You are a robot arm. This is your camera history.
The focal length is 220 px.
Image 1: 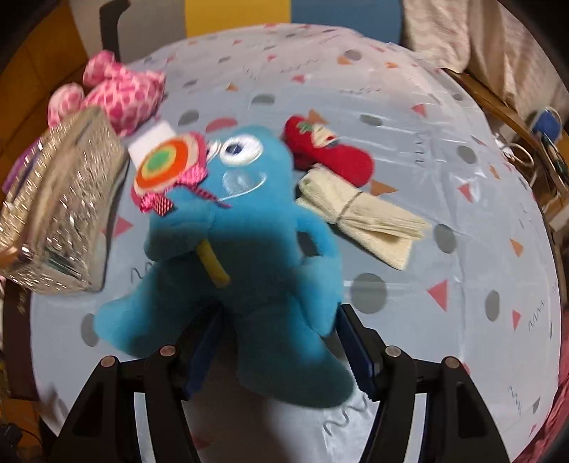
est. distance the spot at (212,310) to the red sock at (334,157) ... 14.6 cm
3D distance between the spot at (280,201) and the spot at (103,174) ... 17.7 cm
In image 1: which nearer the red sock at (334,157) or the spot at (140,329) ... The spot at (140,329)
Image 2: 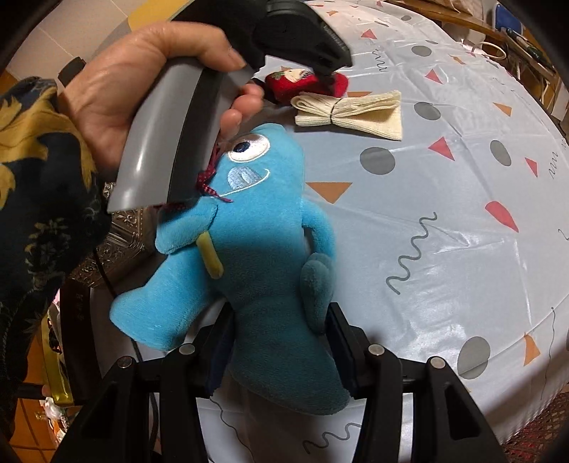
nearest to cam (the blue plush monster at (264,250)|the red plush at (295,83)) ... The blue plush monster
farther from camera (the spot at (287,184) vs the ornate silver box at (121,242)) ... The ornate silver box at (121,242)
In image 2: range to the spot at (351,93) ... 19.0 cm
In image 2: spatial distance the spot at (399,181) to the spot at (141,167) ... 17.1 cm
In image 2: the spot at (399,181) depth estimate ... 14.8 cm
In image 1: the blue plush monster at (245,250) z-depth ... 10.4 cm
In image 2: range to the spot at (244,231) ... 10.4 cm
